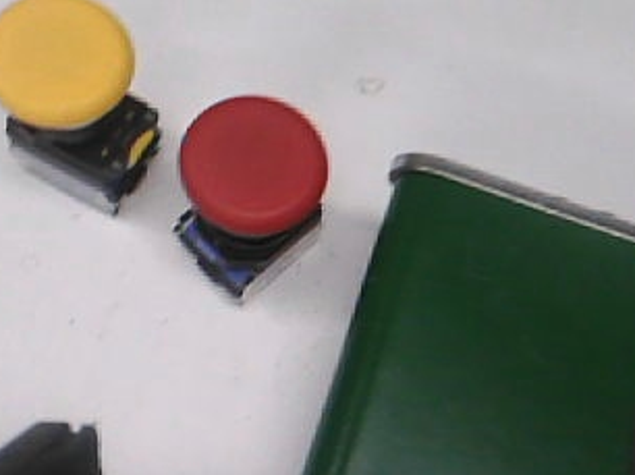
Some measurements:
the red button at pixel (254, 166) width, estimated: 37 mm.
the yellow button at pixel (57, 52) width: 37 mm.
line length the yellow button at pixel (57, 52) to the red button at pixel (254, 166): 59 mm.
